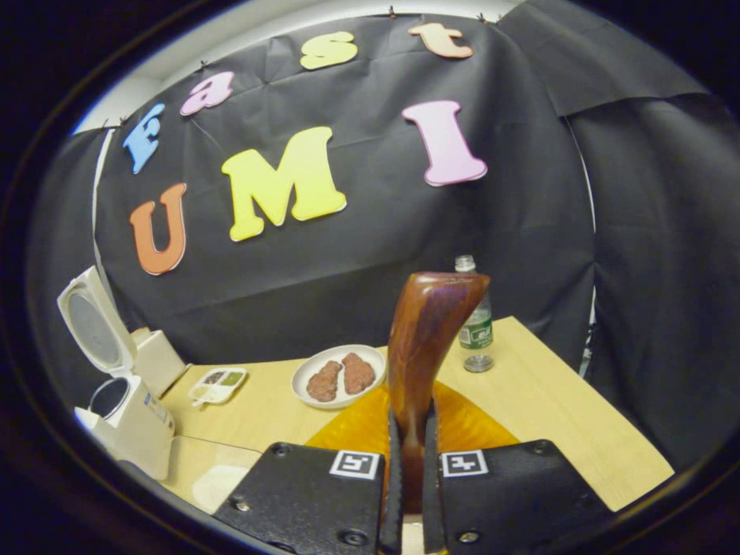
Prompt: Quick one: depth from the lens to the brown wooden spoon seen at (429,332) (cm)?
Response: 7.6 centimetres

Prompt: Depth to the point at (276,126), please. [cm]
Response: 57.9 centimetres

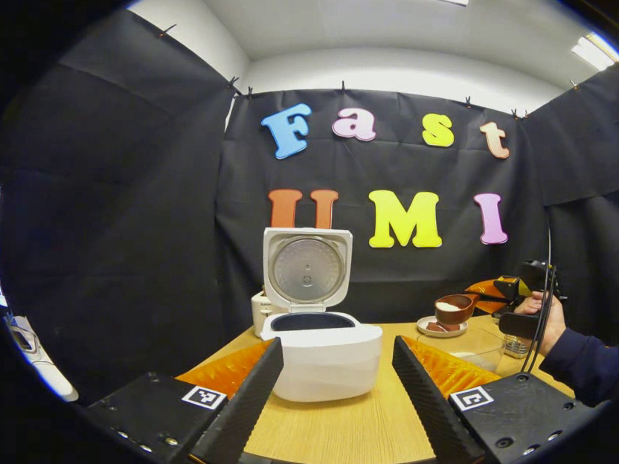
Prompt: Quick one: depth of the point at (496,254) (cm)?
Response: 89.5 centimetres

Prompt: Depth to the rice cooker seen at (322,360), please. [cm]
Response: 33.0 centimetres

